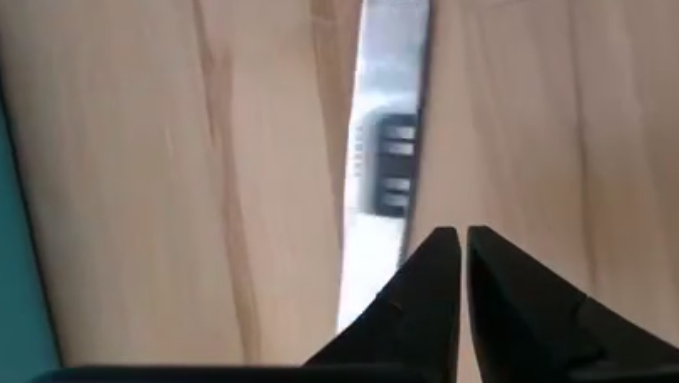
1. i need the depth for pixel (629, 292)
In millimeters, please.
Depth: 120 mm.
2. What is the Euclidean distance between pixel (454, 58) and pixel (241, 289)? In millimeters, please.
Roughly 109 mm in a straight line.
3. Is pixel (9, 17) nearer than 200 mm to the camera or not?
nope
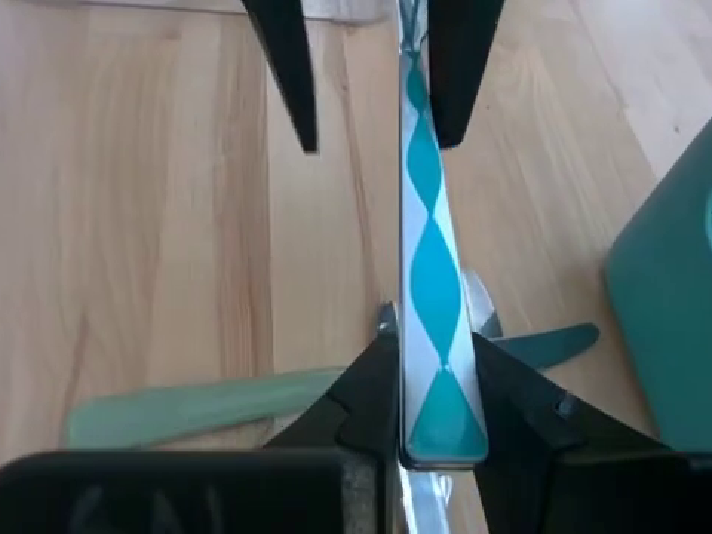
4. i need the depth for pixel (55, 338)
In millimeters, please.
Depth: 183 mm.
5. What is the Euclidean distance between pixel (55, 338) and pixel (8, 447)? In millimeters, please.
Roughly 38 mm in a straight line.
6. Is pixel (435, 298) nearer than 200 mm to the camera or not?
yep
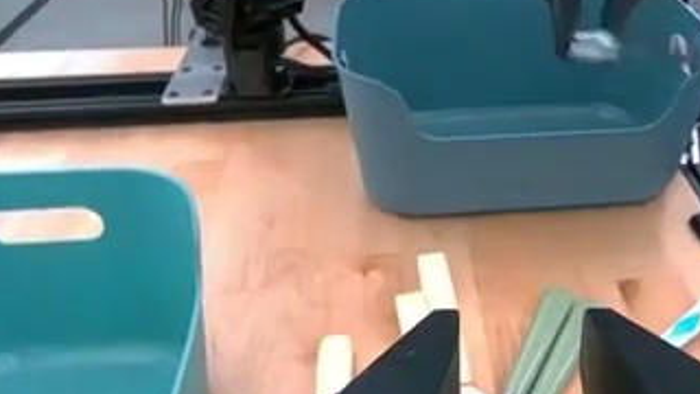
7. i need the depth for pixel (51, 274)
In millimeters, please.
Depth: 413 mm.
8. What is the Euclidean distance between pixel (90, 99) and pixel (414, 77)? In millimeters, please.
Roughly 302 mm in a straight line.
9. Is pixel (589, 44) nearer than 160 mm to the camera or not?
nope
